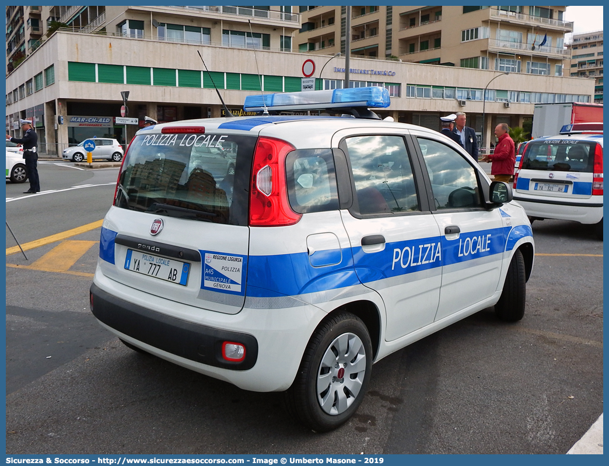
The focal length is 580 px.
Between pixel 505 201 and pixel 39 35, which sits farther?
pixel 39 35

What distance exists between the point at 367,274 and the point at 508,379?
56.7 inches

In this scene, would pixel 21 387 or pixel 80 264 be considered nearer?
pixel 21 387

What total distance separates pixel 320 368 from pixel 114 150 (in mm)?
35464

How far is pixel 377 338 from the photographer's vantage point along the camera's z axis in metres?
3.45

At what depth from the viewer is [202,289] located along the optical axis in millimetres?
3031

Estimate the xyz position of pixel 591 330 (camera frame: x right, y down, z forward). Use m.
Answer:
(2.44, 0.83, 4.96)

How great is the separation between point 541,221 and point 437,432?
9130mm

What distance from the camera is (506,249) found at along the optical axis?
4621 millimetres

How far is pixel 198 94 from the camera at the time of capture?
47.5 meters

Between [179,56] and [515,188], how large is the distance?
4144 centimetres

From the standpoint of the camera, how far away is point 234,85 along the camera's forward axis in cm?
4872

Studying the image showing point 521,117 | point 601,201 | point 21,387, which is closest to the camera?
point 21,387

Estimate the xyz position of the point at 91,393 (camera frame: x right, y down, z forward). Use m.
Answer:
(-1.32, 1.00, 3.62)

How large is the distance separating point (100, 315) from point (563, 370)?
314cm

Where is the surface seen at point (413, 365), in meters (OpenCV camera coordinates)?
(0.77, 0.94, 4.12)

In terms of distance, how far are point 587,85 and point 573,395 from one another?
78.5 m

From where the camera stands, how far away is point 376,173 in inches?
139

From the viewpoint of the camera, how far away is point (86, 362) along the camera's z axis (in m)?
4.09

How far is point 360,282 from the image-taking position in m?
3.19

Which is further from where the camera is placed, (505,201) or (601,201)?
(601,201)

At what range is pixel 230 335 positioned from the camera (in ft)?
9.45

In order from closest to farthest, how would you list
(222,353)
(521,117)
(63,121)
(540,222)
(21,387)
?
(222,353), (21,387), (540,222), (63,121), (521,117)
